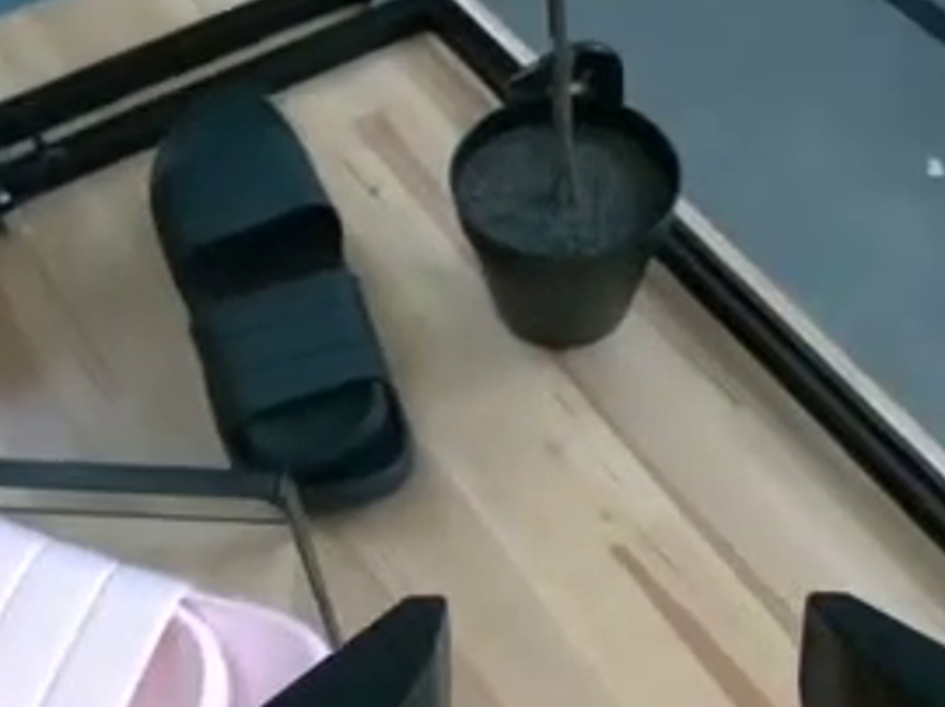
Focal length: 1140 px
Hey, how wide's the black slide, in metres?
0.090 m
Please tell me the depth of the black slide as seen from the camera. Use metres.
0.576 m
